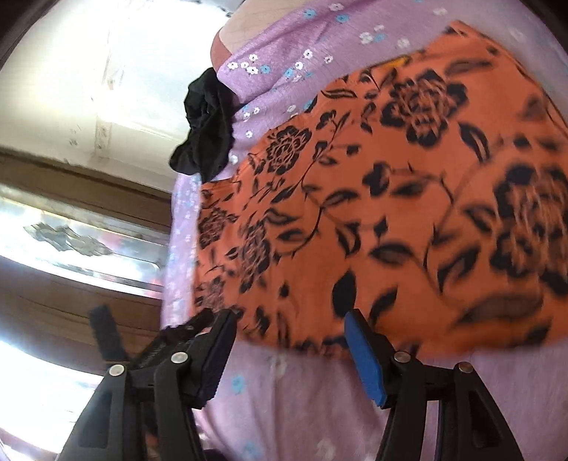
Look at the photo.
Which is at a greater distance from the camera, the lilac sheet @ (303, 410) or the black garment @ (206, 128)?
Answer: The black garment sits farther back.
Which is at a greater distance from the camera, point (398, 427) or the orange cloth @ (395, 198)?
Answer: The orange cloth @ (395, 198) sits farther back.
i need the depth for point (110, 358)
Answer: The depth is 14.3 centimeters.
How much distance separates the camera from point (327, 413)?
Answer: Approximately 12.1 centimeters.
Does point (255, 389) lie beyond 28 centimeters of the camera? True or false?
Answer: False.
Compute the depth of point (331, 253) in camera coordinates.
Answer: 15.1 centimeters or so.
